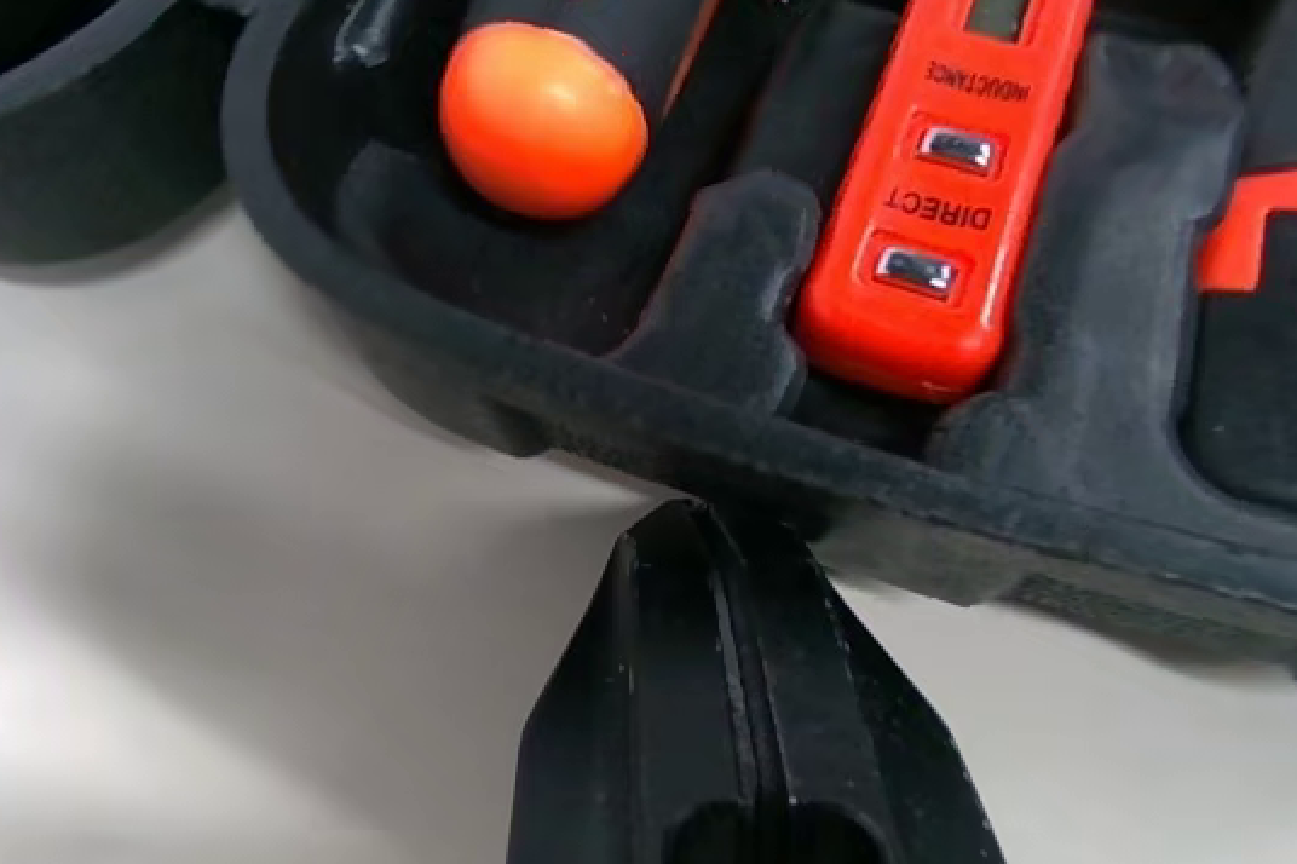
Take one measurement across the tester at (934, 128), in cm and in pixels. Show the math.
Real size ~ 1.7 cm
Edges: (869, 111), (1047, 159)
Size in pixels = sqrt((1047 - 869)**2 + (159 - 111)**2) = 184 px
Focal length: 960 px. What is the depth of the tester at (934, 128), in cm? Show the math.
Depth = focal length * real size / size in pixels = 960 * 1.7 / 184 = 8.9 cm
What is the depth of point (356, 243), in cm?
9.1
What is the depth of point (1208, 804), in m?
0.093
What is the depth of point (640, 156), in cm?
10.1
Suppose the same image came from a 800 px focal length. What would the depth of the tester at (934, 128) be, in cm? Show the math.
Depth = focal length * real size / size in pixels = 800 * 1.7 / 184 = 7.4 cm
